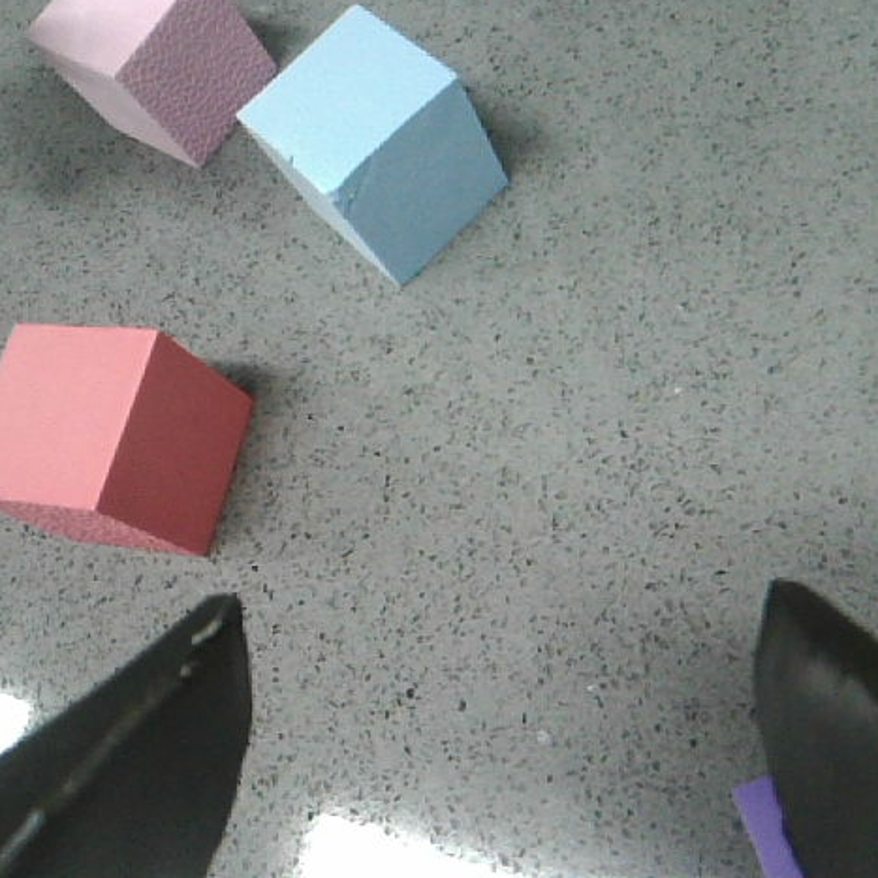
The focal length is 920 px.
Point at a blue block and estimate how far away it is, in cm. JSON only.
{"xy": [367, 121], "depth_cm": 30.7}
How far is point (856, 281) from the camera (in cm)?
30.5
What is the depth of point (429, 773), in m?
0.283
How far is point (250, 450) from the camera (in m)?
0.346
